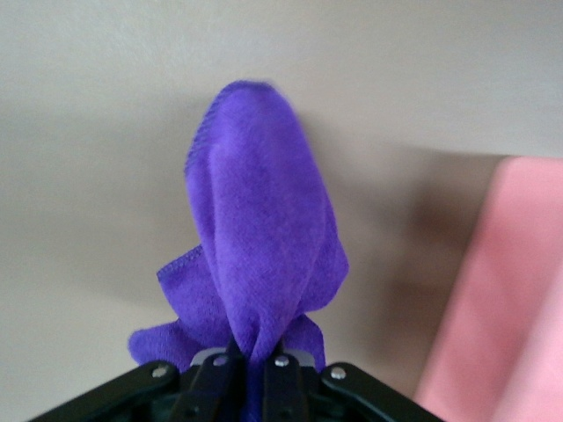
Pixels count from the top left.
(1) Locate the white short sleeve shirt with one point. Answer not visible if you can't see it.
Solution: not visible
